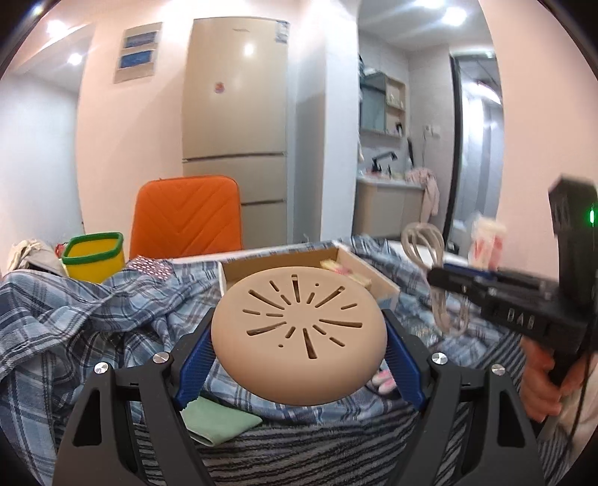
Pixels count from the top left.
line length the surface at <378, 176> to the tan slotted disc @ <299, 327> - 1893 mm.
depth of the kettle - Not in frame.
